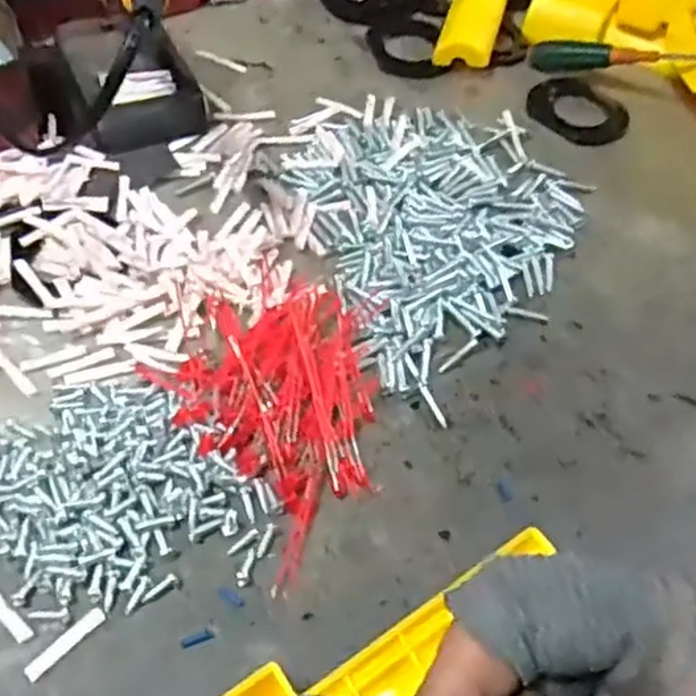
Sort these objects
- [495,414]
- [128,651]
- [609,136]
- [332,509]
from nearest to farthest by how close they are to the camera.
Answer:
1. [128,651]
2. [332,509]
3. [495,414]
4. [609,136]

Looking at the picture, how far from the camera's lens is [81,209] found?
15.16 inches

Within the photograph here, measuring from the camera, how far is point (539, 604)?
0.168 metres

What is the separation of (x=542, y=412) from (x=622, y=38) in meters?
0.291

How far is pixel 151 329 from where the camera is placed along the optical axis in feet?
1.162

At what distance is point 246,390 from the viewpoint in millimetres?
329

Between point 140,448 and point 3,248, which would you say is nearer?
point 140,448

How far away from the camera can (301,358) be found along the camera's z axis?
1.106 ft

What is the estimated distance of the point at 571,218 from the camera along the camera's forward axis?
0.421 metres

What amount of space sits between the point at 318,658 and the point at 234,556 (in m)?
0.046

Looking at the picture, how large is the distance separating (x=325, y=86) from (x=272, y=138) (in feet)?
0.201

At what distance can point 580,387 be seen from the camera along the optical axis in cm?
35.8

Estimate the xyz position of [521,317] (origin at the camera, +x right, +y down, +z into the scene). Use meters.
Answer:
(0.078, -0.014, 0.379)

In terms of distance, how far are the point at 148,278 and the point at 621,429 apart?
0.214 meters

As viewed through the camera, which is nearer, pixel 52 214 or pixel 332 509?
pixel 332 509

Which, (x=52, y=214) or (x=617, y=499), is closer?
(x=617, y=499)

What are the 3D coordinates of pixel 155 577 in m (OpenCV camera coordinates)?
(-0.067, 0.080, 0.289)

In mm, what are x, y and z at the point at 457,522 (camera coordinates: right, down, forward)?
(41, 65, 315)

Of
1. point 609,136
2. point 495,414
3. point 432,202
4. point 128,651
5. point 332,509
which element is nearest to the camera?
point 128,651

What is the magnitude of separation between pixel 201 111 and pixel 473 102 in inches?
6.22

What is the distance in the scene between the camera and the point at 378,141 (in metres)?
0.445

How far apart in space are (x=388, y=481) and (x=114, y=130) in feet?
0.782

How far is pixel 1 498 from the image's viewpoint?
11.72 inches
